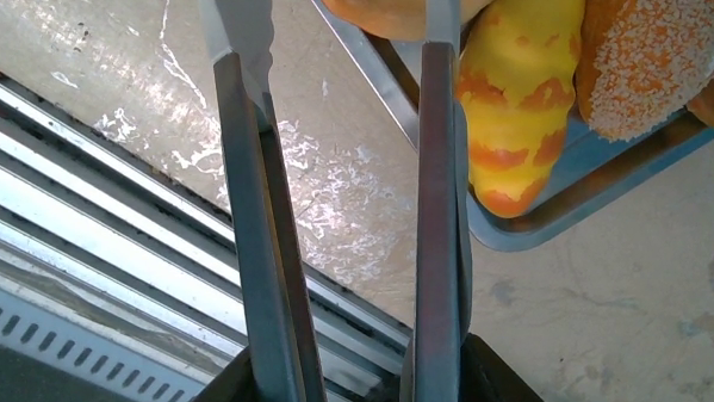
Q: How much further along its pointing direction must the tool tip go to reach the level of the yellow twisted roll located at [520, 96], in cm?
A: Still 13.8 centimetres.
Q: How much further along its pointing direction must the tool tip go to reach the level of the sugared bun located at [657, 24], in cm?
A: Still 13.4 centimetres.
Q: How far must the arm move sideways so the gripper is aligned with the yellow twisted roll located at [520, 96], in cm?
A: That's 6.9 centimetres right.
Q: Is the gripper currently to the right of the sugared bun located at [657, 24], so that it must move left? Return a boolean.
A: False
